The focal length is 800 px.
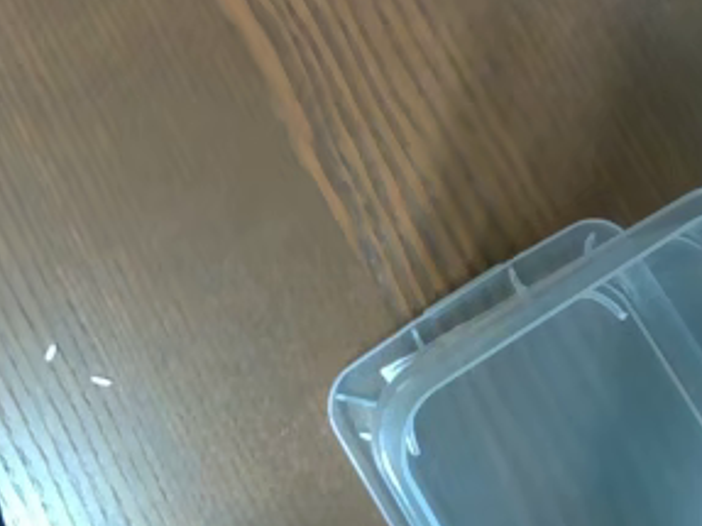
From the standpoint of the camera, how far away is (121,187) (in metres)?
0.308

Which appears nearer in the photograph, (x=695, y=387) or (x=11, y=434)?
(x=11, y=434)

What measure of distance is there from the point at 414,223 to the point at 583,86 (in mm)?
96

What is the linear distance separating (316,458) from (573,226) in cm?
14.0

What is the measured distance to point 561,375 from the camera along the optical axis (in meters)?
0.317

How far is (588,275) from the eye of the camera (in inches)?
12.52

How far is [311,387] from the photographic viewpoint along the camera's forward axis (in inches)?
12.13

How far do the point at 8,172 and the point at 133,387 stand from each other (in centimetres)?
9.5

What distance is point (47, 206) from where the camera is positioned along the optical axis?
30.3cm

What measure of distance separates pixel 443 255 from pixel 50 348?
0.508ft

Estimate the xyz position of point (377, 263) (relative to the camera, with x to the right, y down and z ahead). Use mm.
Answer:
(11, 0, 317)

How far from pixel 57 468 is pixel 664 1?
316mm

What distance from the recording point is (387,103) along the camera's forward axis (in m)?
0.325

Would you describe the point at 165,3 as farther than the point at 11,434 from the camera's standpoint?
Yes

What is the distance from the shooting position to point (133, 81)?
0.312 metres

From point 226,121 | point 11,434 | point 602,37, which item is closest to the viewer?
point 11,434

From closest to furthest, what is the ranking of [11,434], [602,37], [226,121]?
[11,434], [226,121], [602,37]

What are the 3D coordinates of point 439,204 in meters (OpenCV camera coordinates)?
(0.036, -0.024, 0.323)

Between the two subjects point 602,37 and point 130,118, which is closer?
point 130,118

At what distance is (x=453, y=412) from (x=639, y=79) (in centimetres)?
16.5

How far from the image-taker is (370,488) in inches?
12.05

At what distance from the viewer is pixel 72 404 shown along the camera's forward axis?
29.7 cm

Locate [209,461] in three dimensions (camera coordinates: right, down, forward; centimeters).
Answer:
(-5.3, 7.4, 30.1)
